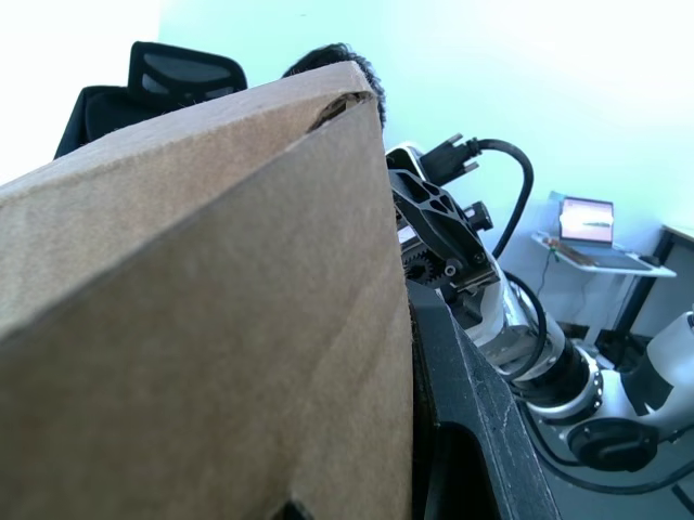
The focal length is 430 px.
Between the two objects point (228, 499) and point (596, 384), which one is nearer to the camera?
point (228, 499)

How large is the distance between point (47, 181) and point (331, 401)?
8.6 centimetres

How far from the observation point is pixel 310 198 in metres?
0.090

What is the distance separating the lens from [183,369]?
0.088 meters

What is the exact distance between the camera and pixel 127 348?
8.6 cm

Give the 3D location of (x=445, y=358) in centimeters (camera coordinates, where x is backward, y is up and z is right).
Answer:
(-9.4, -2.2, 2.3)

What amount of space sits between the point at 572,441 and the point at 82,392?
403 millimetres

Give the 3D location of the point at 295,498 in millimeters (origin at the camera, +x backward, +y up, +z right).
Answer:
(-90, -52, -10)

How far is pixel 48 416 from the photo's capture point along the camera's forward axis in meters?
0.082

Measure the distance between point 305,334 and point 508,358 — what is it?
282 millimetres

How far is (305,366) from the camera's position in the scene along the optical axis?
91 millimetres

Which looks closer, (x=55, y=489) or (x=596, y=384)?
(x=55, y=489)

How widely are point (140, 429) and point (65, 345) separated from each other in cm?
2.3

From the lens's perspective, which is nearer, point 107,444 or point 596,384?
point 107,444

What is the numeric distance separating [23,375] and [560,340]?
36.5 cm

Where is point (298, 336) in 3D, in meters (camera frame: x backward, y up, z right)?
(-0.092, -0.017, -0.010)

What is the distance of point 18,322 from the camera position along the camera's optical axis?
0.299 ft

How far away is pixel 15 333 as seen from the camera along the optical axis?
7.8cm

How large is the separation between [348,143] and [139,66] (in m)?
1.065

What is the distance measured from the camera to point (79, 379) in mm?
84

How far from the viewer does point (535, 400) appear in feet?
1.191
